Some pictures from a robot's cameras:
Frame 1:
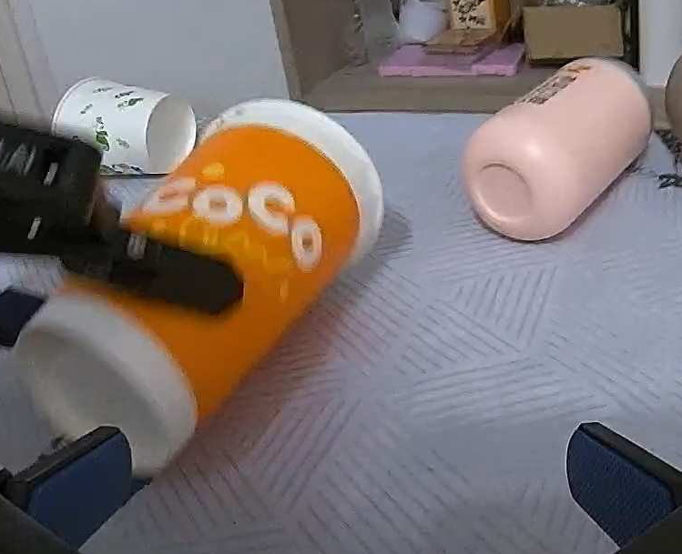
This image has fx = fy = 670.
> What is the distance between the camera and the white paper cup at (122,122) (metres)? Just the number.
0.418
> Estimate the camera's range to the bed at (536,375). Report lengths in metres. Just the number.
0.237
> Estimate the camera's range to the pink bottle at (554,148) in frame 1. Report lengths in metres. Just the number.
0.279
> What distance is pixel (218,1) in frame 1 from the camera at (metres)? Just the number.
1.194
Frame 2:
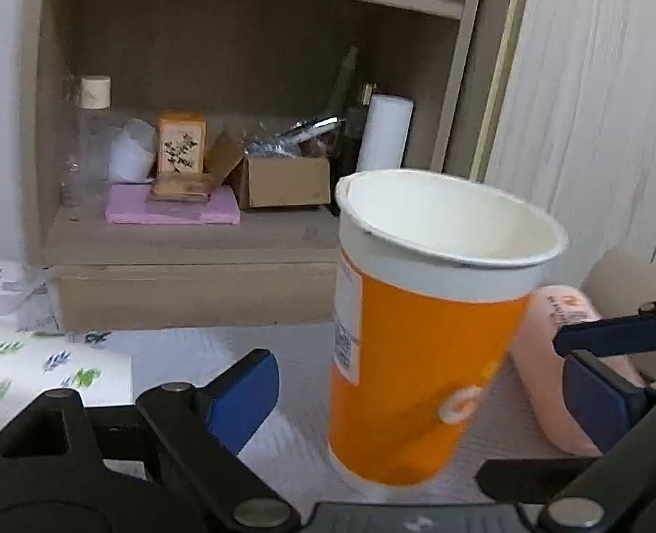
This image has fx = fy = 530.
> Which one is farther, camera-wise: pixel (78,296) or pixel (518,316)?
pixel (78,296)
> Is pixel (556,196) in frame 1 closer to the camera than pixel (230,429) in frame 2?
No
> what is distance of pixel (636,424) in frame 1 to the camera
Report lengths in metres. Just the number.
0.208
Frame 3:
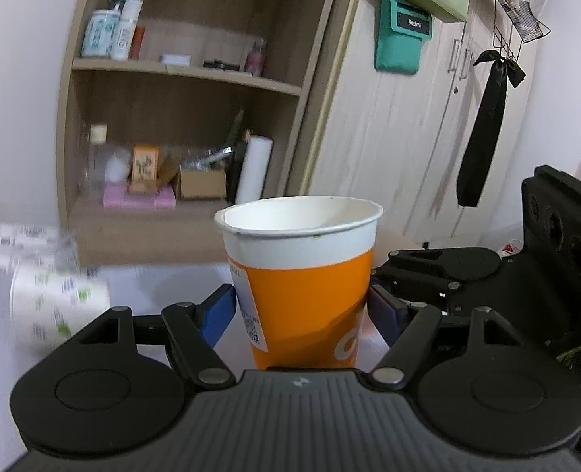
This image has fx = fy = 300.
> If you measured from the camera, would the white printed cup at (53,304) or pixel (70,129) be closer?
white printed cup at (53,304)
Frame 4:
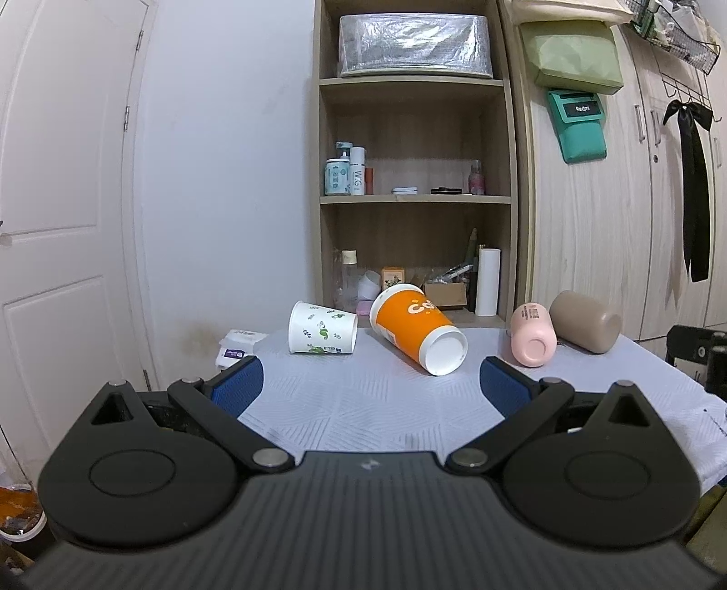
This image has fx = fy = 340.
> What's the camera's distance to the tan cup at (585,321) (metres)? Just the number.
0.418
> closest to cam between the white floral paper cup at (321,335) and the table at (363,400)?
table
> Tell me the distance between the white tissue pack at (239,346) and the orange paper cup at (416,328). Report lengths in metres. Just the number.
0.753
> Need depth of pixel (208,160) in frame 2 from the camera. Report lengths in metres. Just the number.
0.794
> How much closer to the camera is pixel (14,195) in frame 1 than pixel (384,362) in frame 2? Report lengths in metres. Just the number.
0.072
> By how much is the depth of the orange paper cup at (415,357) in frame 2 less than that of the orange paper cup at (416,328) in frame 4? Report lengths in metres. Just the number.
0.217
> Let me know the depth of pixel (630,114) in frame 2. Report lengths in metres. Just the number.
0.631
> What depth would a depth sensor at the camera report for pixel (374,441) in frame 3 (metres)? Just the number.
0.042
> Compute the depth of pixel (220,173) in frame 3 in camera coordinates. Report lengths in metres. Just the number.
0.724
